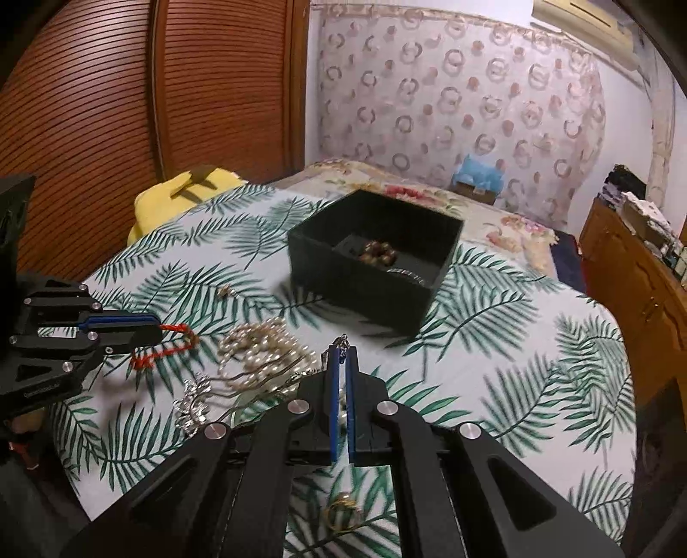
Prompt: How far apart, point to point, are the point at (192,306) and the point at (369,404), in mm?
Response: approx. 211 millimeters

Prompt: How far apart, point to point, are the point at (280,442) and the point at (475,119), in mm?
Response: approx. 2139 millimeters

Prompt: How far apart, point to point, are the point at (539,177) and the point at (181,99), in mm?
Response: approx. 2174 millimeters

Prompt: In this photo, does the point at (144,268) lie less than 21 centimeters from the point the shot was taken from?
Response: nope

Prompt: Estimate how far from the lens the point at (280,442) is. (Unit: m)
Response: approx. 0.062 meters

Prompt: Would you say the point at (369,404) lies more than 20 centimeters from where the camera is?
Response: nope

